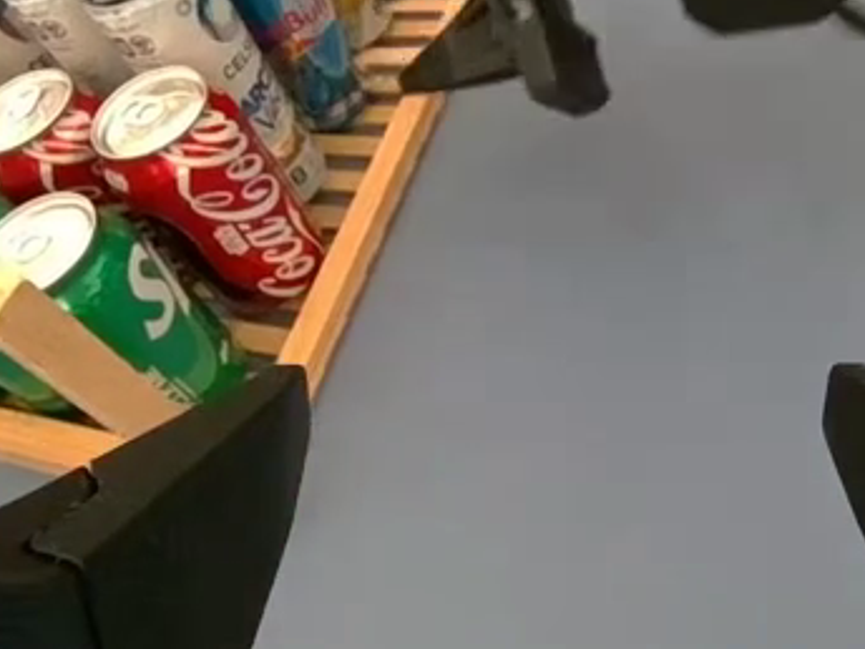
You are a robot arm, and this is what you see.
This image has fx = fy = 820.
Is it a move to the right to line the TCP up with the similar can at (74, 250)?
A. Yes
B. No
B
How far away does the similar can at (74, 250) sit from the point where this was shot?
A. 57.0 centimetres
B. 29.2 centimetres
B
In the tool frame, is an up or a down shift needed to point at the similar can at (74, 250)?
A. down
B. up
A
